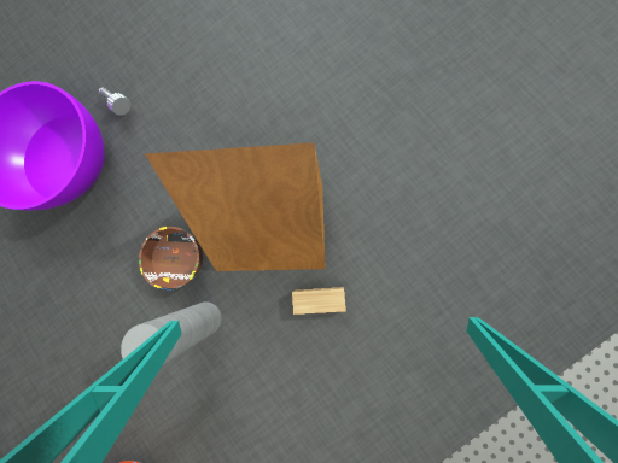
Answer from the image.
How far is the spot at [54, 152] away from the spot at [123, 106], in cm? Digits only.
8.5
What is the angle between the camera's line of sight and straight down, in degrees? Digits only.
7
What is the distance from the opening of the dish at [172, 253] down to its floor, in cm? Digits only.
1.1
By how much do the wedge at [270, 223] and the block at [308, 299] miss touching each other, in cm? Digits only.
1.7
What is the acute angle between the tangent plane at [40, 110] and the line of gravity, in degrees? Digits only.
30
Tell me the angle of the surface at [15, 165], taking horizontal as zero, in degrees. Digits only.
55
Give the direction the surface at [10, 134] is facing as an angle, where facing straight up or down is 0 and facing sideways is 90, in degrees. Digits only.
63
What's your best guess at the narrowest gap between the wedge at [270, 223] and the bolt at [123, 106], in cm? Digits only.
12.8
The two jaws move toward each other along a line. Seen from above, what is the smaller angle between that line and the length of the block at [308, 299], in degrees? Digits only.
3
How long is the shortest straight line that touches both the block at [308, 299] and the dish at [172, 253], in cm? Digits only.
8.7
